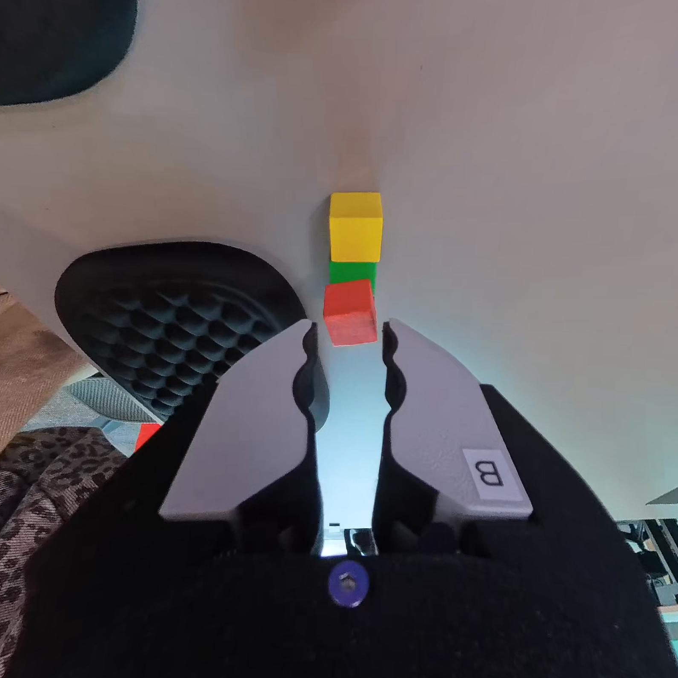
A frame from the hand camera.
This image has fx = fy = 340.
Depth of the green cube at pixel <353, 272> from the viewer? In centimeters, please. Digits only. 15.4
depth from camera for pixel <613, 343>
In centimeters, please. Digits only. 21.1
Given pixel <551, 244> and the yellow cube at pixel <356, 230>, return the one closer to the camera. yellow cube at pixel <356, 230>
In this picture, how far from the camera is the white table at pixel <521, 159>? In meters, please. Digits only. 0.132
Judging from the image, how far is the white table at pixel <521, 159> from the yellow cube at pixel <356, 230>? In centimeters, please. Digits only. 7.0
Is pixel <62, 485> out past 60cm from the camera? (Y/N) N
